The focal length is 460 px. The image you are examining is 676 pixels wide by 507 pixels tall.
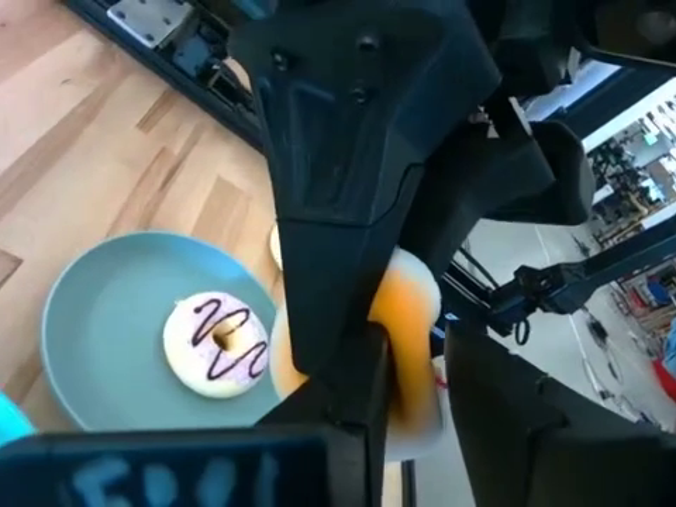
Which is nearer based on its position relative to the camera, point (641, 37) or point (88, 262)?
point (641, 37)

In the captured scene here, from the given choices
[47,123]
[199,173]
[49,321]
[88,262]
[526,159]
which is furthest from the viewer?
[199,173]

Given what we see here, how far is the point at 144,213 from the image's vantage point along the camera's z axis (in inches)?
15.96

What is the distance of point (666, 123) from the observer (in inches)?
136.38

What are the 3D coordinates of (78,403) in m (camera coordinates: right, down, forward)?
(-0.153, 0.089, 0.282)

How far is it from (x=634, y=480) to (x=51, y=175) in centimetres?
41.7

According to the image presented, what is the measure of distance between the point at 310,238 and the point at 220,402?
0.945 ft

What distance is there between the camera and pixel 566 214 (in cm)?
15.9

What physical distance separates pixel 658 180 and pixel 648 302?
1844mm

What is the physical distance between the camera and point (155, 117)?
1.575 ft

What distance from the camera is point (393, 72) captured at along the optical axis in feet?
0.289

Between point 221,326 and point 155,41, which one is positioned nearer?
point 221,326

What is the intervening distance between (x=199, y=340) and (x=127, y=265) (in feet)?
0.276

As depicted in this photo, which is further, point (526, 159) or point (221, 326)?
point (221, 326)

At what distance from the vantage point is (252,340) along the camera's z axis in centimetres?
36.6

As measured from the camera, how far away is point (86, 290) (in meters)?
0.328

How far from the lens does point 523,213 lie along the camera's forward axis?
0.551 ft

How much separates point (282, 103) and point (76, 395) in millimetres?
264

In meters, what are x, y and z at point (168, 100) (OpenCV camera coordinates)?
(-0.179, -0.163, 0.506)

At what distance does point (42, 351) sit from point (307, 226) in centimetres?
25.0

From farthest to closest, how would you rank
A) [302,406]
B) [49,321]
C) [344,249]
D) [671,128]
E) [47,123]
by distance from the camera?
[671,128]
[47,123]
[49,321]
[344,249]
[302,406]

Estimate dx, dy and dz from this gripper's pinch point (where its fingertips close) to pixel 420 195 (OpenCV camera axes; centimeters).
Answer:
(0.1, -3.6, 1.0)

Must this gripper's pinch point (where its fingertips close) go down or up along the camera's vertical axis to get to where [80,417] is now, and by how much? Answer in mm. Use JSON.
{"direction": "down", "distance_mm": 74}

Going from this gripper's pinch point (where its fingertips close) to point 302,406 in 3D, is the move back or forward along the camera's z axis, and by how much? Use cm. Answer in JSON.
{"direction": "back", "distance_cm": 4.3}

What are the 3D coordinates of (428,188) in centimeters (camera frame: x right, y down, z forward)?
(2.4, -1.7, 11.8)

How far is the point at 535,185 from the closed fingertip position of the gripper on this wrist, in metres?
0.063

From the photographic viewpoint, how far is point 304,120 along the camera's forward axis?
9.9cm
